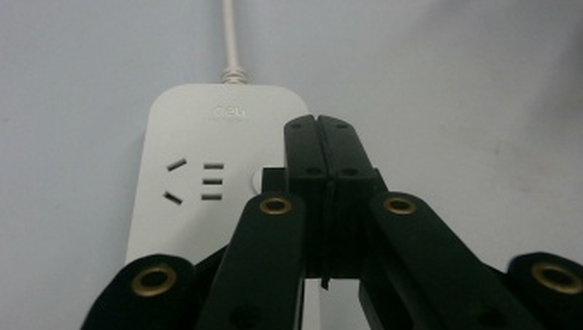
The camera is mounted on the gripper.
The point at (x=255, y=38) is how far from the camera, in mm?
215mm
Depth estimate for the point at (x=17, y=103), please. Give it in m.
0.186m
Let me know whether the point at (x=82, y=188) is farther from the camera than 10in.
No
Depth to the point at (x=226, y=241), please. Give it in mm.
134mm
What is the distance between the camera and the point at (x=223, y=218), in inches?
5.4in
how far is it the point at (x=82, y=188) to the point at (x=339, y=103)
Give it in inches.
5.2in
